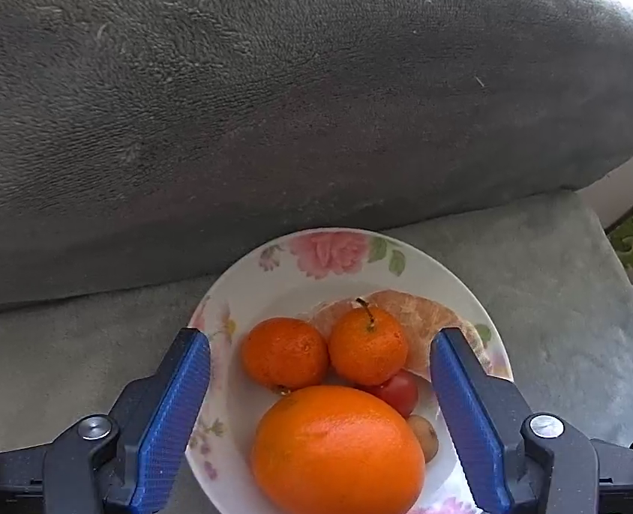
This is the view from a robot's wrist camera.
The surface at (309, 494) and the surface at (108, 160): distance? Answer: About 0.139 m
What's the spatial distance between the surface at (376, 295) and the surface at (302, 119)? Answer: About 0.107 m
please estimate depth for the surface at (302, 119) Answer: About 0.163 m
